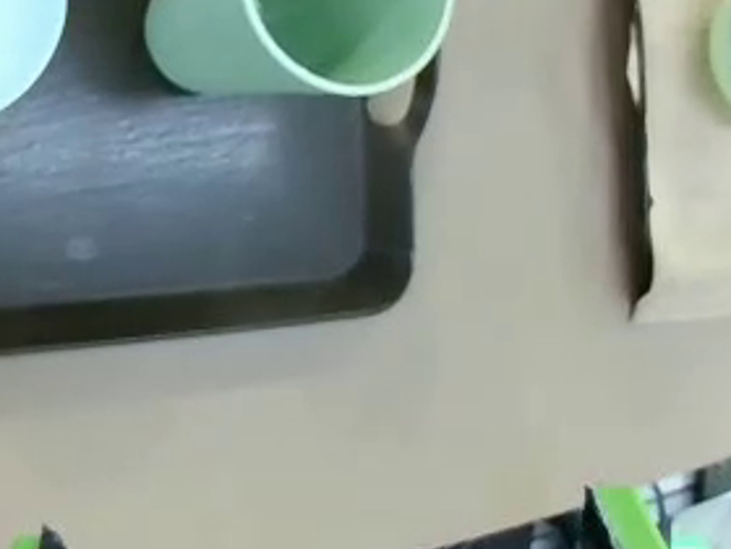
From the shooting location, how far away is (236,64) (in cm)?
37.3

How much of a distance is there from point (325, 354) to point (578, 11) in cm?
30.0

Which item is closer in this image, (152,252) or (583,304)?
(152,252)

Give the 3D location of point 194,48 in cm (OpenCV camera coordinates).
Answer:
(-7.4, -9.9, 40.2)

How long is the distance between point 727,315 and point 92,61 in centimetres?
53.0

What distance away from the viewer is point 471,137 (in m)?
0.612

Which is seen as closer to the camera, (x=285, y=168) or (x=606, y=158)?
(x=285, y=168)

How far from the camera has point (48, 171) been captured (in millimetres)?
451

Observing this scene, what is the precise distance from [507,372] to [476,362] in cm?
2.5

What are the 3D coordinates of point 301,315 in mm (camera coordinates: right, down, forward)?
(-35, 23, 527)

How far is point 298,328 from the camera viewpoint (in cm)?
55.3

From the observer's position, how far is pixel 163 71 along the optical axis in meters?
0.480

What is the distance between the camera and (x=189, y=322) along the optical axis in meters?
0.493

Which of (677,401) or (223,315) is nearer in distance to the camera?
(223,315)

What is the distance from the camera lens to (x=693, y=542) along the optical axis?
91.2 centimetres

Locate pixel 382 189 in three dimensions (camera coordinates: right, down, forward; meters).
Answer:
(0.010, -0.050, 0.556)

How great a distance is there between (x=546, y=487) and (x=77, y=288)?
38.8 centimetres

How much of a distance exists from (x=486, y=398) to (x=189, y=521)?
0.225 metres

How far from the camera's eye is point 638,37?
0.622m

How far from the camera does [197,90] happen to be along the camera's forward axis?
1.530 feet

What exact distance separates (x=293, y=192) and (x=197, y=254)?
0.068m
